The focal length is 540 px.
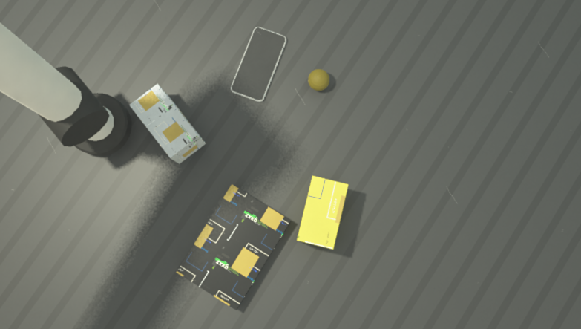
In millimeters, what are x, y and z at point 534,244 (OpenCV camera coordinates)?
(474, 156, 1038)

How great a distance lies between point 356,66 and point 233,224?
40.3 centimetres

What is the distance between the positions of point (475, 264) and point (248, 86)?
0.566 meters

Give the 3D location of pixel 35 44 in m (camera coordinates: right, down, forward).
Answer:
(-0.522, -0.246, 1.104)

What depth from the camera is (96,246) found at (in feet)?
3.434

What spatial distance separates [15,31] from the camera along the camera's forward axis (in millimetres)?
1108

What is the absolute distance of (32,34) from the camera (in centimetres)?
110.7

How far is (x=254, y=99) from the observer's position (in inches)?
42.33

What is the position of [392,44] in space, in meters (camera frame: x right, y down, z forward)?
(0.209, -0.244, 1.096)

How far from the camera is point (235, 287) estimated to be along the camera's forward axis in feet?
3.297

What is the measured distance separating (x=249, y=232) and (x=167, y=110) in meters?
0.275

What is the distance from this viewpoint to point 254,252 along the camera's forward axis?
1.013 meters

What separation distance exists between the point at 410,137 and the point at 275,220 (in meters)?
0.316

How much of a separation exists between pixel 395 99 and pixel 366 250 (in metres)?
0.308

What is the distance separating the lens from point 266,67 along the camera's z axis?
1084 millimetres

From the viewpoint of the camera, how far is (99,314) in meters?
1.029

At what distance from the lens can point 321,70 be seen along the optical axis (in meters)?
1.054

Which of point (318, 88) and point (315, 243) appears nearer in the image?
point (315, 243)

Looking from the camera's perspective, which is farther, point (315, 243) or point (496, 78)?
point (496, 78)

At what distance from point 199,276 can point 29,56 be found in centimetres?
49.7
